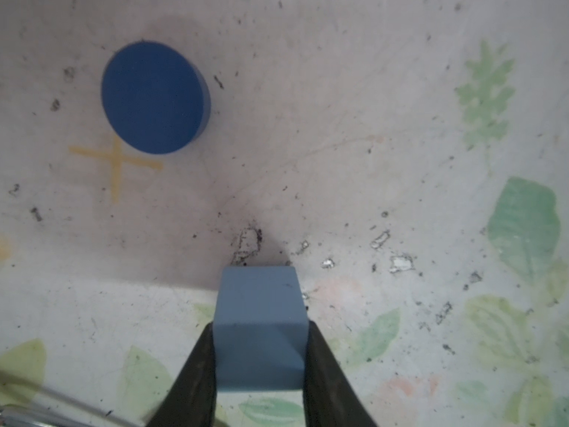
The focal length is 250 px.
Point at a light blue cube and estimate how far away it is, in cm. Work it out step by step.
Location: (261, 323)
Edge pixels: (212, 329), (308, 328)
Size in the image = sqrt((308 - 212)^2 + (329 - 328)^2) = 96 px
Actual size ≈ 3.1 cm
Depth = focal length * actual size / size in the image = 250 * 3.1 / 96 = 8.1 cm
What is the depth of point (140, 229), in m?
0.103
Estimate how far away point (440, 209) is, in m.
0.106
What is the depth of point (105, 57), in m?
0.085
